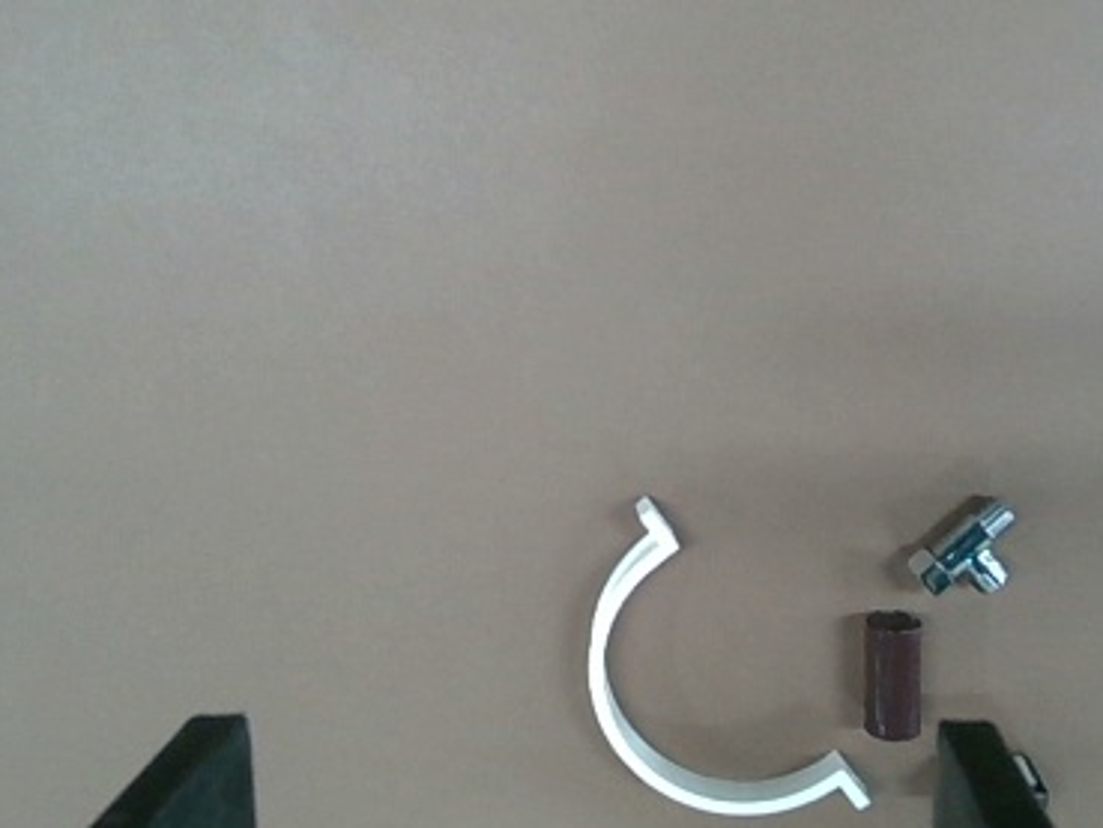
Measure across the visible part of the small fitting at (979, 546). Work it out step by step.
True size ≈ 5.9 cm
Edge pixels: (932, 591), (1016, 513)
Size in pixels = √((1016 − 932)² + (591 − 513)²) = 115 px
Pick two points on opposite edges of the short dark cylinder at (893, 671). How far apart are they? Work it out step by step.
True size ≈ 6.6 cm
Edge pixels: (893, 611), (893, 739)
Size in pixels = 739 − 611 = 128 px
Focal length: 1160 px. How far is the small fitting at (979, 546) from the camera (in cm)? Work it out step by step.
Depth = focal length × true size ÷ size in pixels = 1160 × 5.9 ÷ 115 = 59.5 cm
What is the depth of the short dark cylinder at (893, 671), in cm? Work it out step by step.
Depth = focal length × true size ÷ size in pixels = 1160 × 6.6 ÷ 128 = 59.8 cm
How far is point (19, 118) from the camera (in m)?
0.572
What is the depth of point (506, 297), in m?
0.591
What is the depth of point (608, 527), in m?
0.608
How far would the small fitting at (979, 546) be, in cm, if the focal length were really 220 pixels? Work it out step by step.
Depth = focal length × true size ÷ size in pixels = 220 × 5.9 ÷ 115 = 11.3 cm
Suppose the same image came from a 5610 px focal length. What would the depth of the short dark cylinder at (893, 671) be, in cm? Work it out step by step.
Depth = focal length × true size ÷ size in pixels = 5610 × 6.6 ÷ 128 = 289.3 cm
